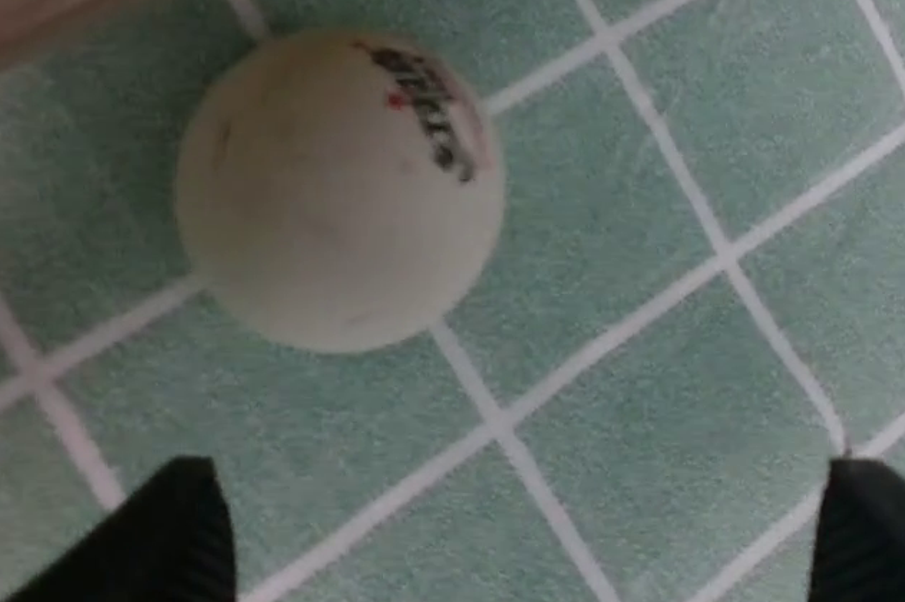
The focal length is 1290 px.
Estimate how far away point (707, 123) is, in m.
0.209
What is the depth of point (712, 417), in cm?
19.9
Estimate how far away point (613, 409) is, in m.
0.192
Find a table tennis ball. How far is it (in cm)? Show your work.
Position in the image: (340, 161)
Edges: (175, 192), (504, 192)
Size in pixels = 504 - 175 = 329 px
Physical size ≈ 3.8 cm
Distance = focal length · physical size / size in pixels = 1290 · 3.8 / 329 = 14.9 cm
